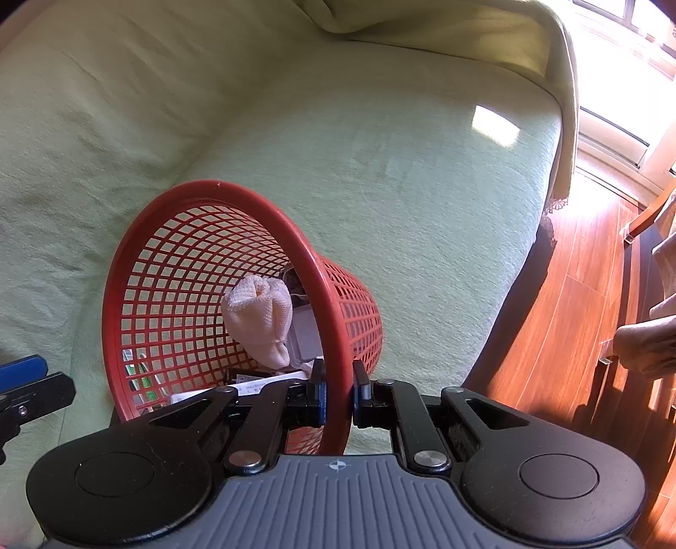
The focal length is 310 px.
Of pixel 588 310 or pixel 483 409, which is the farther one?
pixel 588 310

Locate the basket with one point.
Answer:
[211, 190]

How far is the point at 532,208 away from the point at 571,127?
257 millimetres

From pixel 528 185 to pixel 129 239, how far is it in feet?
1.479

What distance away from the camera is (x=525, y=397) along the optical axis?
64.1 centimetres

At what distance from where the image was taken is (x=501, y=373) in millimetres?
679

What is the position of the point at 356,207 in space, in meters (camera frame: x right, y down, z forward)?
(0.025, -0.111, 0.389)

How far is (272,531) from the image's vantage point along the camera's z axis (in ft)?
0.129

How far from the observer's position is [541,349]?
67.1 centimetres

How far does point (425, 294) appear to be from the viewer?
34.2cm

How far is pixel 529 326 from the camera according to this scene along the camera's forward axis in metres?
0.697

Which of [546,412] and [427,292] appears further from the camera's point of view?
[546,412]

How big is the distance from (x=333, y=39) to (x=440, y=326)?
63.4 centimetres

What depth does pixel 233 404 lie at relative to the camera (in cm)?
8.5

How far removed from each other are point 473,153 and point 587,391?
0.686 metres

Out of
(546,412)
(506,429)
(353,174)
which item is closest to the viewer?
(506,429)

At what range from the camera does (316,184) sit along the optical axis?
412 millimetres

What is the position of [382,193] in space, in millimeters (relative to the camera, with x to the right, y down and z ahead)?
(59, -130, 387)
